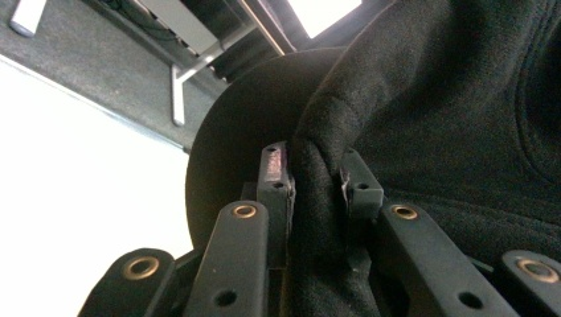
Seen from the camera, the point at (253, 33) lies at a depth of 2.0 m.
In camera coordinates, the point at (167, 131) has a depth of 1.5 m.
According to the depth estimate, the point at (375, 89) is 0.1 m from the camera.
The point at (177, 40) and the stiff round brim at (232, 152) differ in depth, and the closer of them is the stiff round brim at (232, 152).
